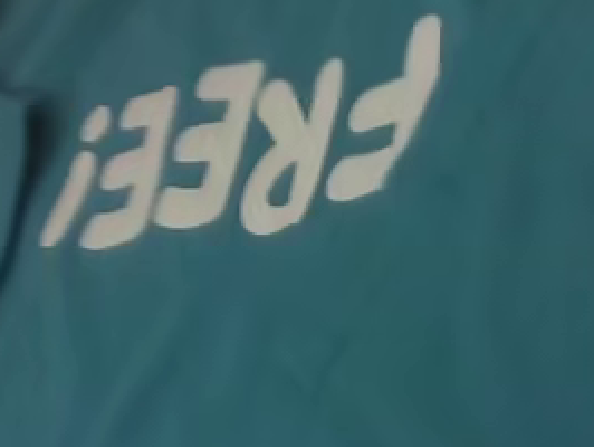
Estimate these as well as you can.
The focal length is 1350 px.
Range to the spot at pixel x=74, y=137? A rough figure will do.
19 in.
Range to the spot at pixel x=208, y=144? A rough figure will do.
16 in.
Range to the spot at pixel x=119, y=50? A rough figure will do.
19 in.
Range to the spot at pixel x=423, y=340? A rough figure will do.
12 in.
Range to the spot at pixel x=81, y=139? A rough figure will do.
19 in.
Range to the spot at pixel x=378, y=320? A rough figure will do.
13 in.
